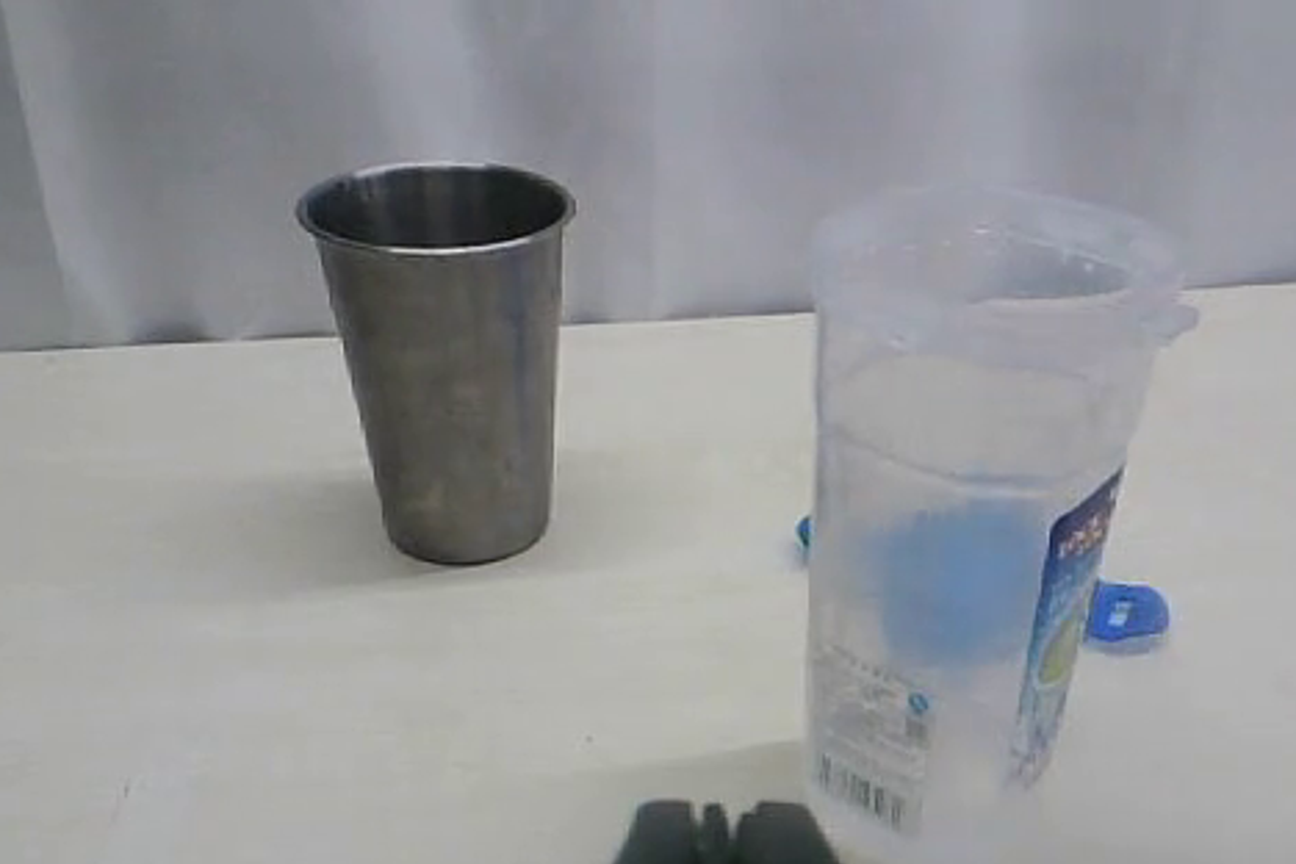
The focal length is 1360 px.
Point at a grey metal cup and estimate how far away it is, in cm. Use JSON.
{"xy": [438, 256], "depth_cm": 41.4}
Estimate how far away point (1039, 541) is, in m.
0.291
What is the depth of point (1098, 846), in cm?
38.2
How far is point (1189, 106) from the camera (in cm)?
68.7
